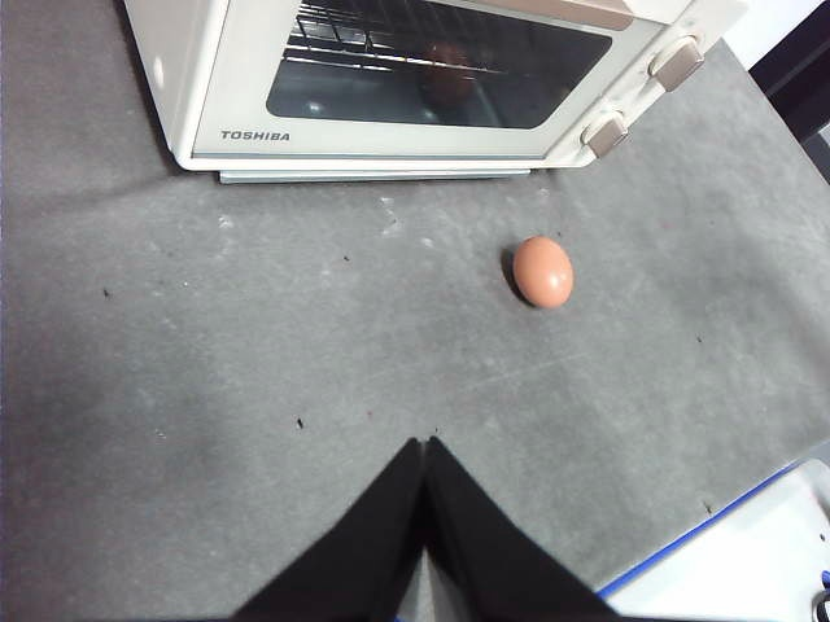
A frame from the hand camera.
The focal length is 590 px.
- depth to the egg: 451 mm
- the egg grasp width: 45 mm
